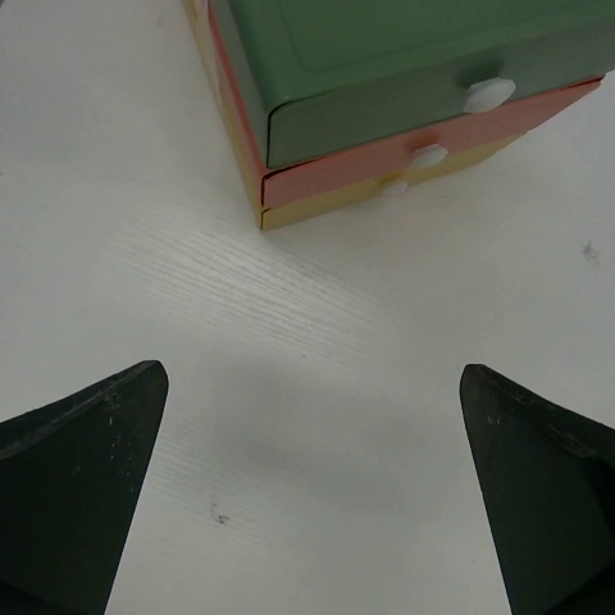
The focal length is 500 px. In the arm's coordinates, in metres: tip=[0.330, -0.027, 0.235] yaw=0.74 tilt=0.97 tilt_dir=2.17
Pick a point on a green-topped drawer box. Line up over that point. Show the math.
Green-topped drawer box: pixel (338, 76)
Spot straight below the gripper: (267, 359)
Gap right in the image ~ 0.009 m
Gap up in the image ~ 0.092 m
Image right, in the arm's axes = (cos(yaw), sin(yaw)) = (cos(0.74), sin(0.74)) = (0.738, 0.674)
Image up, in the arm's axes = (-sin(yaw), cos(yaw)) = (-0.674, 0.738)
Move = gap right * image right + gap up * image up = 0.009 * (0.738, 0.674) + 0.092 * (-0.674, 0.738) = (-0.055, 0.074) m
Target = tip + move = (0.330, -0.027) + (-0.055, 0.074) = (0.275, 0.047) m
Length of the move = sqrt((-0.055)**2 + 0.074**2) = 0.092 m
Lined up to begin with (within 0.02 m)? 0.092 >= 0.02, so no
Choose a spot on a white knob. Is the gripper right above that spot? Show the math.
White knob: pixel (486, 95)
Spot straight below the gripper: (267, 359)
Gap right in the image ~ 0.073 m
Gap up in the image ~ 0.107 m
Image right, in the arm's axes = (cos(yaw), sin(yaw)) = (cos(0.74), sin(0.74)) = (0.738, 0.674)
Image up, in the arm's axes = (-sin(yaw), cos(yaw)) = (-0.674, 0.738)
Move = gap right * image right + gap up * image up = 0.073 * (0.738, 0.674) + 0.107 * (-0.674, 0.738) = (-0.018, 0.128) m
Target = tip + move = (0.330, -0.027) + (-0.018, 0.128) = (0.312, 0.101) m
Length of the move = sqrt((-0.018)**2 + 0.128**2) = 0.129 m
Lined up (within 0.02 m)? 0.129 >= 0.02, so no
